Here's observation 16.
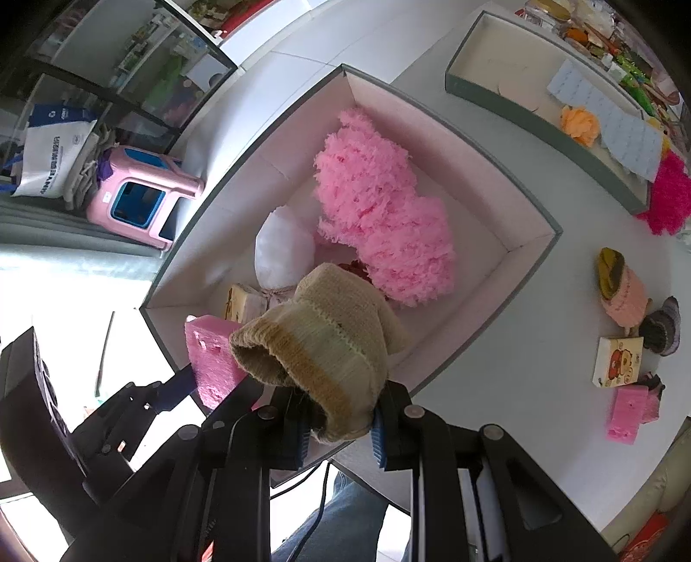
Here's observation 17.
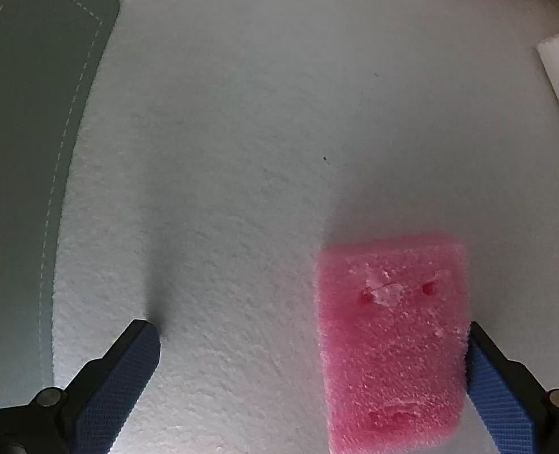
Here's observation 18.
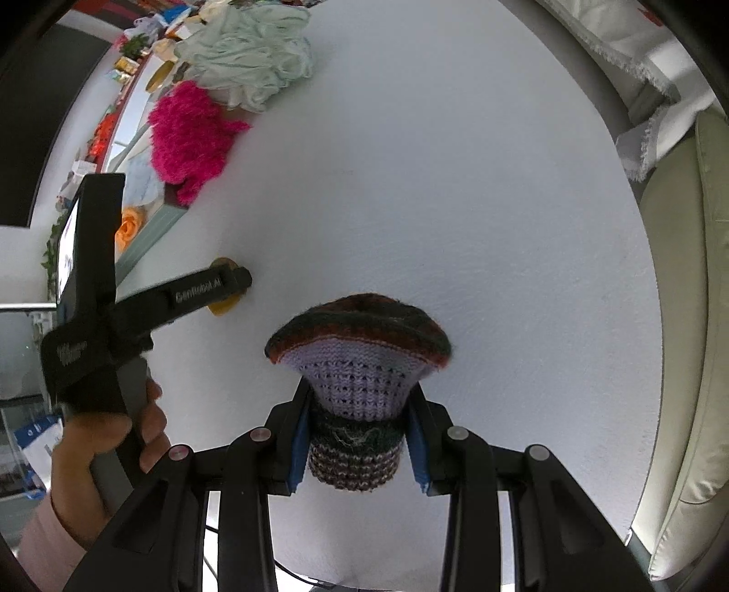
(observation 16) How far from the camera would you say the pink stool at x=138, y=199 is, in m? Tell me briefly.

Approximately 0.962 meters.

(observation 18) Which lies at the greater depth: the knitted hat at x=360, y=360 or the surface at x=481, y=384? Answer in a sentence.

That's the surface at x=481, y=384.

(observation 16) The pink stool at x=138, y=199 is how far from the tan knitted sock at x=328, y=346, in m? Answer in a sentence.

It comes to 1.396 meters.

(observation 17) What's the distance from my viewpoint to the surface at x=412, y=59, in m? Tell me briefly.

Maybe 0.106 meters.

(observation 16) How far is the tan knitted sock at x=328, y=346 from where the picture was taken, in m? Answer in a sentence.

The camera is 0.083 meters from the tan knitted sock at x=328, y=346.

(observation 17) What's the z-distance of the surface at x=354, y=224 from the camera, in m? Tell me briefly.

About 0.117 meters.

